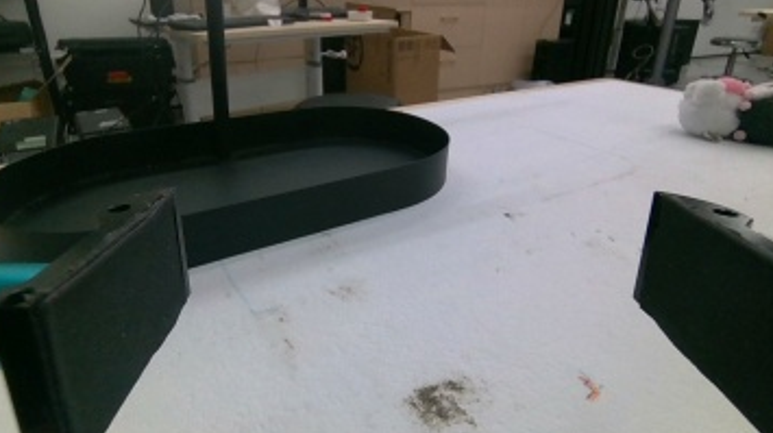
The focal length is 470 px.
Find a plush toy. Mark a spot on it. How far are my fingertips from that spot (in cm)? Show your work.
Where the fingertips would meet: pixel (404, 214), depth ≈ 11.4 cm
Plush toy: pixel (769, 112), depth ≈ 41.7 cm
Forward = object depth − fingertip depth = 41.7 − 11.4 = 30.3 cm
Right of the fingertips ≈ 35.2 cm
Down from the fingertips ≈ -7.1 cm
Total distance = √(forward² + right² + down²) = √(30.3² + 35.2² + (-7.1)²) = 47.0 cm
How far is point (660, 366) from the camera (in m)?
0.18
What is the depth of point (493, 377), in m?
0.17
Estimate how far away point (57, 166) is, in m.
0.31
